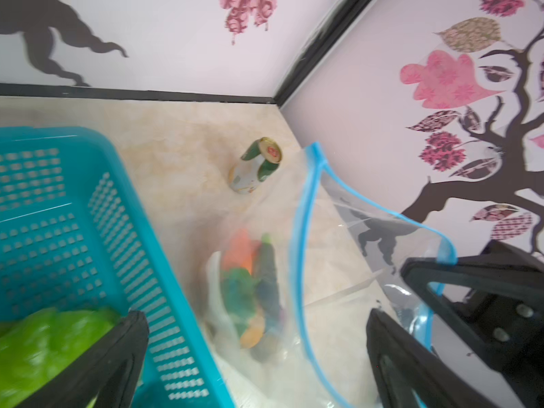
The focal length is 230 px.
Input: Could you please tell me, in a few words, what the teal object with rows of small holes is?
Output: A plastic basket
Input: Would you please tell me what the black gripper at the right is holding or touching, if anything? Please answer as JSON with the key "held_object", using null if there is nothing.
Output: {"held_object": "clear plastic bag with a blue edge"}
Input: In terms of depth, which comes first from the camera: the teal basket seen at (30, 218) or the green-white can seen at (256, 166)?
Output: The teal basket.
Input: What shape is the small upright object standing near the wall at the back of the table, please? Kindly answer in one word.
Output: Cylindrical
